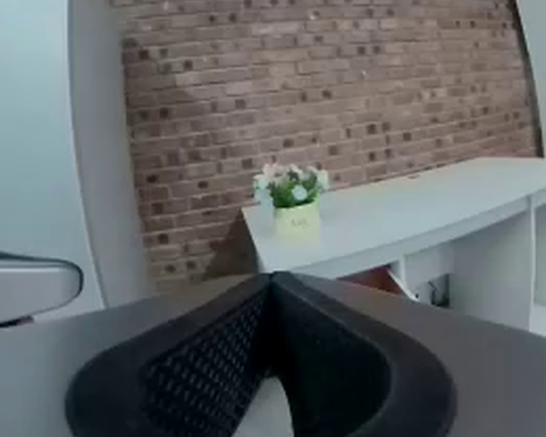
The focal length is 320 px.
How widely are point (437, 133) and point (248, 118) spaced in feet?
2.963

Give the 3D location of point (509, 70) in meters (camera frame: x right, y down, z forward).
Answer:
(1.347, -0.743, 1.391)

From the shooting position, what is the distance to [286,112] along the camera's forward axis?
1204mm

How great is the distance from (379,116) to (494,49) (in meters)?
0.881

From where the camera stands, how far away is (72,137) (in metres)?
0.542

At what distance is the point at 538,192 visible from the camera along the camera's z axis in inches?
31.94

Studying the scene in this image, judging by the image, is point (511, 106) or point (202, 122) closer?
point (202, 122)

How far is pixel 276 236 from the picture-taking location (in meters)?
0.888

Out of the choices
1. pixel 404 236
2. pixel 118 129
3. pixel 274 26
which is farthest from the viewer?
pixel 274 26

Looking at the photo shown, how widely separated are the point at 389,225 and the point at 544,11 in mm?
1599

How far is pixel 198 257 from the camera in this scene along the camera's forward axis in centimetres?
127.2

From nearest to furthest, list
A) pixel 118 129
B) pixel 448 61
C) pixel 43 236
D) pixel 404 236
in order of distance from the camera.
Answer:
pixel 43 236 < pixel 404 236 < pixel 118 129 < pixel 448 61

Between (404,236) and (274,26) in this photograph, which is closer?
(404,236)

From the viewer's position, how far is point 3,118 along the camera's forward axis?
50.0 cm

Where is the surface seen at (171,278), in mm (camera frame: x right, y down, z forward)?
(-395, 245, 1272)

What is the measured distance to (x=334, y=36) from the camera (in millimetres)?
1164

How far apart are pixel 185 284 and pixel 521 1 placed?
2.258 metres

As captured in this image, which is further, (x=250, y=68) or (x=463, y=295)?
(x=463, y=295)

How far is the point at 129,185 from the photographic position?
1.012 meters

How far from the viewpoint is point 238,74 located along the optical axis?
44.46 inches

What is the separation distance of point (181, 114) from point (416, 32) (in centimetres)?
114.6

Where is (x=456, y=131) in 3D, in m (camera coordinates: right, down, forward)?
(0.909, -0.383, 1.389)

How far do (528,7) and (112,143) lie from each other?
2130 mm
